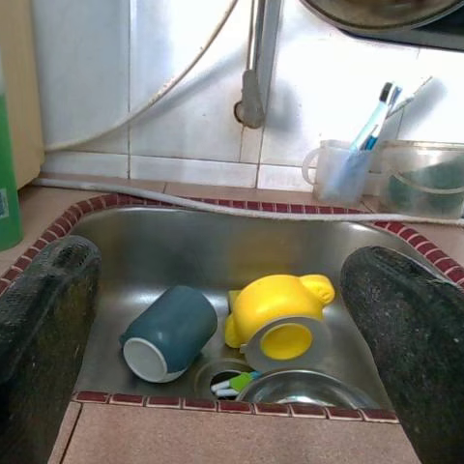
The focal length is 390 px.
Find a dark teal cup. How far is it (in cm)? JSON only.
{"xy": [170, 332], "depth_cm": 40.6}
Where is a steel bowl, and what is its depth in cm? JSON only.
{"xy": [301, 390], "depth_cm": 39.1}
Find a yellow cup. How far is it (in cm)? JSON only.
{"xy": [275, 314], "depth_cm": 42.3}
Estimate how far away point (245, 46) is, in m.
0.506
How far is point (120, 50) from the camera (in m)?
0.512
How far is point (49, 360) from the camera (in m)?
0.069
